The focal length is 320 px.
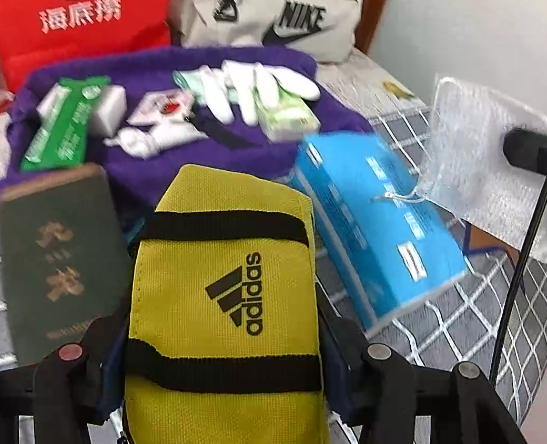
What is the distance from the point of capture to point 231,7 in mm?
352

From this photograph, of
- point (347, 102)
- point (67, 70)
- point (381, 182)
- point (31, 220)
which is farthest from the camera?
point (347, 102)

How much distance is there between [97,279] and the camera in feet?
0.472

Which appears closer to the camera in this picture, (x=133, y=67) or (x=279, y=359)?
(x=279, y=359)

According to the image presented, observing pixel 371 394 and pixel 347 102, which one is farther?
pixel 347 102

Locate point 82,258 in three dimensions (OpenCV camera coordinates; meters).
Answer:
(-0.098, 0.020, 0.147)

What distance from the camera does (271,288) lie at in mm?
97

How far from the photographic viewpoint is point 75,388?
0.205ft

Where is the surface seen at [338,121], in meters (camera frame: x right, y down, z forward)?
(0.073, -0.108, 0.336)

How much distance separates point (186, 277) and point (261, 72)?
0.287 meters

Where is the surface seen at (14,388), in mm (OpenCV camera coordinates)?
(-65, 46, 56)

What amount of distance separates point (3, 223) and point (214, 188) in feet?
0.461

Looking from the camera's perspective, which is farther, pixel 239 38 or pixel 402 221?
pixel 239 38

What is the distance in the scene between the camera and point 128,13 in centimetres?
29.3

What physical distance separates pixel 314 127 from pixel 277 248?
0.244 meters

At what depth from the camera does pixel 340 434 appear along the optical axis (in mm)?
181

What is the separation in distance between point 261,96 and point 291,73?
0.061 metres

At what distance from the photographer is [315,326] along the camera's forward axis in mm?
96

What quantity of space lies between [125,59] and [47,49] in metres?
0.103

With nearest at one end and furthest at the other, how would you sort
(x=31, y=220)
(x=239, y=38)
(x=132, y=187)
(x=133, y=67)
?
(x=31, y=220)
(x=132, y=187)
(x=133, y=67)
(x=239, y=38)

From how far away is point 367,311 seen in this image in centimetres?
22.4

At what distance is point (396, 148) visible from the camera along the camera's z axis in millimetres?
382

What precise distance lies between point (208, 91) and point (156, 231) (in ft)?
0.836
